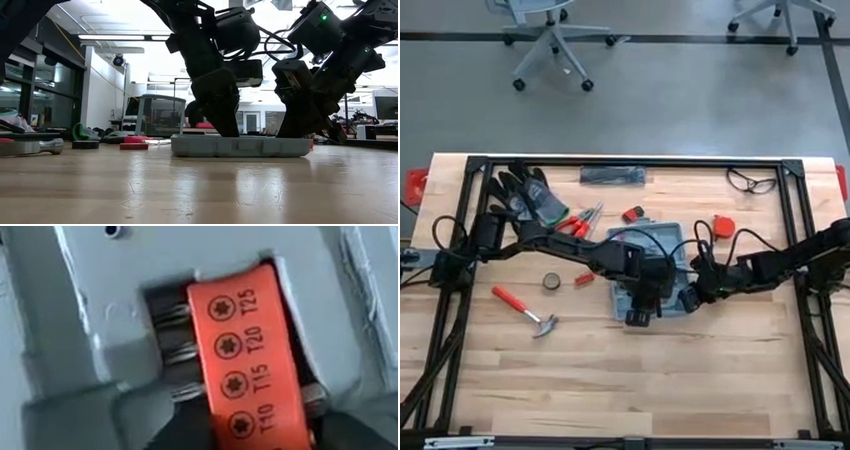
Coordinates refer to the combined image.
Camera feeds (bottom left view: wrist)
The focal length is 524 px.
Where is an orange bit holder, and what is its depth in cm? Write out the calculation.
Position in the image: (247, 389)
Endpoints: (210, 412), (302, 394)
Size in pixels = sqrt((302 - 210)^2 + (412 - 394)^2) = 94 px
Physical size ≈ 1.5 cm
Distance = focal length * physical size / size in pixels = 524 * 1.5 / 94 = 8.4 cm
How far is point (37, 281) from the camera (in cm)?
8.6
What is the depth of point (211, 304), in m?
0.085
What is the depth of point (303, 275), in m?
0.086
